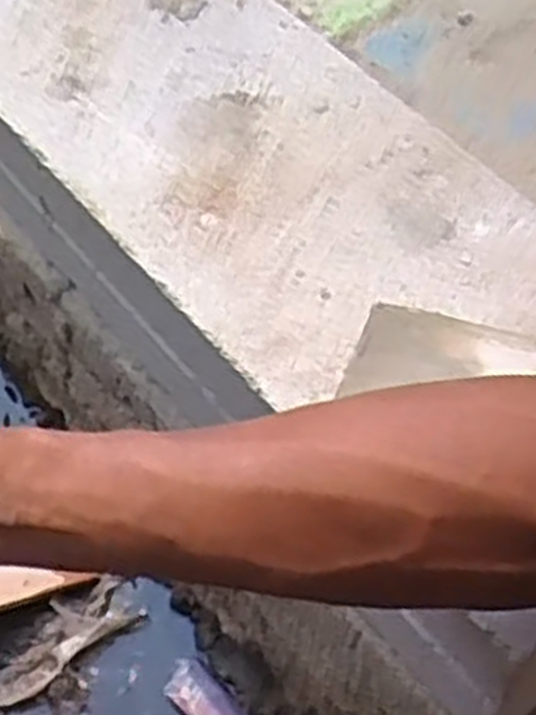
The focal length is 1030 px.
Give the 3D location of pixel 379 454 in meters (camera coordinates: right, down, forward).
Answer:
(0.040, 0.035, 0.367)

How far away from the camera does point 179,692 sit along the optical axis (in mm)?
923

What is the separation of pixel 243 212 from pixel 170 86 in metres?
0.116

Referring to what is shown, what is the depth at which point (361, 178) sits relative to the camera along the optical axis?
23.73 inches

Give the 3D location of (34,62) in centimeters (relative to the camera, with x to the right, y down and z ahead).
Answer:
(-14.9, -18.8, 68.8)

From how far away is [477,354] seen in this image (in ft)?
1.583

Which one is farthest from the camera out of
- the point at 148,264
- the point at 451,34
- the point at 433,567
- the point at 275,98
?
the point at 451,34

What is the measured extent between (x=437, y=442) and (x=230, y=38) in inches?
15.69

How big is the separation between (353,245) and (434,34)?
0.425 m

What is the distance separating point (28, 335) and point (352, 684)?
451mm

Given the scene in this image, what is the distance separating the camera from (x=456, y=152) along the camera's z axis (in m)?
0.606

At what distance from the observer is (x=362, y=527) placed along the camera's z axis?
14.47 inches

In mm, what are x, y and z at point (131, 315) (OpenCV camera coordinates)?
(-87, -26, 666)

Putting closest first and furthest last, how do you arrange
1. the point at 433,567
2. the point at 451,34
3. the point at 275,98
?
the point at 433,567 < the point at 275,98 < the point at 451,34

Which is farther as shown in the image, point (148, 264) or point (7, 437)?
point (148, 264)

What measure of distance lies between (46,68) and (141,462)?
380 millimetres

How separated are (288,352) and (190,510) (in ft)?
0.587

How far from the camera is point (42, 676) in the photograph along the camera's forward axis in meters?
0.941

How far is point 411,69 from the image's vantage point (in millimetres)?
885

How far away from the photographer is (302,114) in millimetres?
637

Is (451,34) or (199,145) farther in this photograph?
(451,34)

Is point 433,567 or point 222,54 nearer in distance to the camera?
point 433,567

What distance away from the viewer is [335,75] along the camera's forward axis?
65.2 cm
